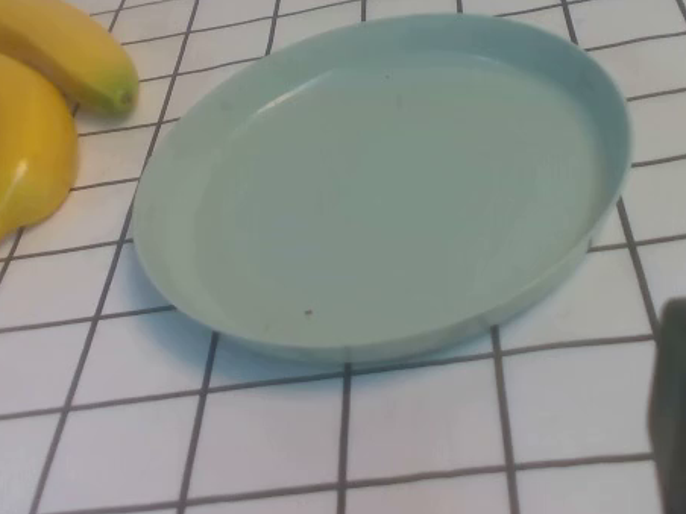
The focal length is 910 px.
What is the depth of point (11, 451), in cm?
28.9
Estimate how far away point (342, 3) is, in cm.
46.2
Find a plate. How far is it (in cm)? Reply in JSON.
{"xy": [392, 182], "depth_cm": 34.4}
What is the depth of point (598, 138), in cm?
33.4
